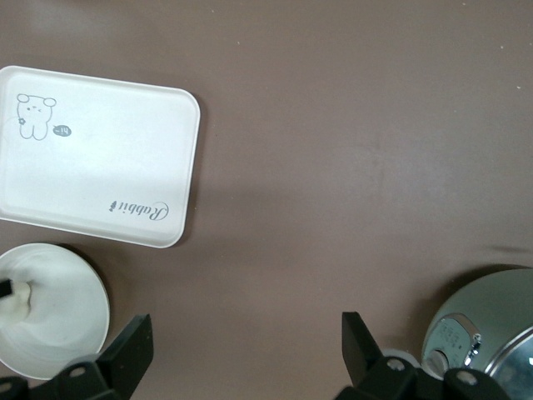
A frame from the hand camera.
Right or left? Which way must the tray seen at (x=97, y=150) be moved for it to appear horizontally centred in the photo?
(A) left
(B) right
(B)
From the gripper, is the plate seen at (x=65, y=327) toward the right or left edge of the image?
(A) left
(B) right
(A)
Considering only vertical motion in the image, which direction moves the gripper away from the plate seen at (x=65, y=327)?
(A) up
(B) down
(A)
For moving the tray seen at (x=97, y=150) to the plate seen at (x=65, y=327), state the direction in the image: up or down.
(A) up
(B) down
(B)
